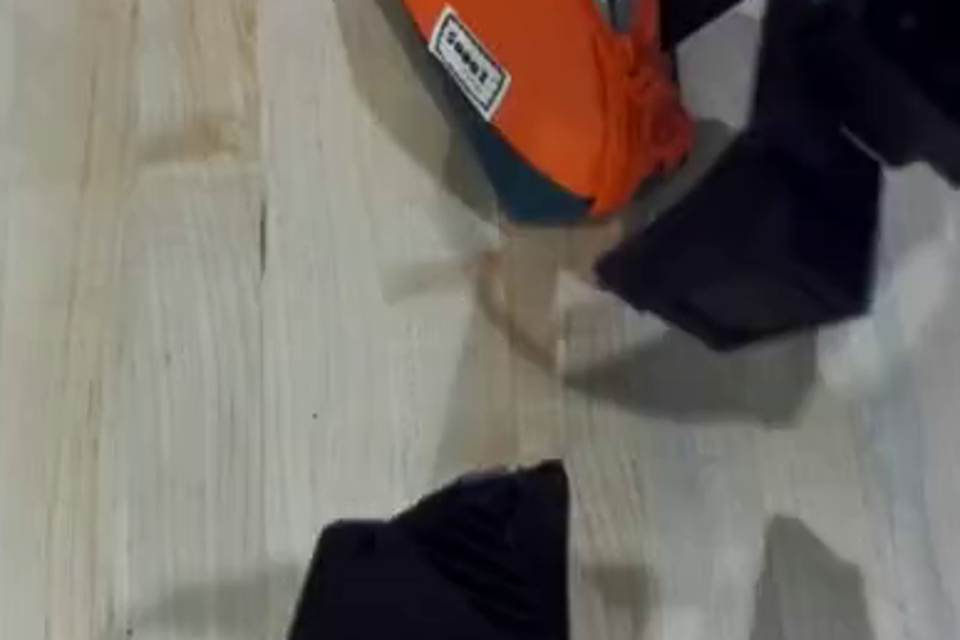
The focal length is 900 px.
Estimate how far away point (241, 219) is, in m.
0.35
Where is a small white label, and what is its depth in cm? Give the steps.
Position in the image: (462, 53)
Edge pixels: (434, 25), (500, 99)
Size in pixels = √((500 - 434)² + (99 - 25)²) = 99 px
Physical size ≈ 3.8 cm
Distance = focal length × physical size / size in pixels = 900 × 3.8 / 99 = 34.5 cm
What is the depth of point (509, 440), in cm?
33.7
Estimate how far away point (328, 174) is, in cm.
35.5
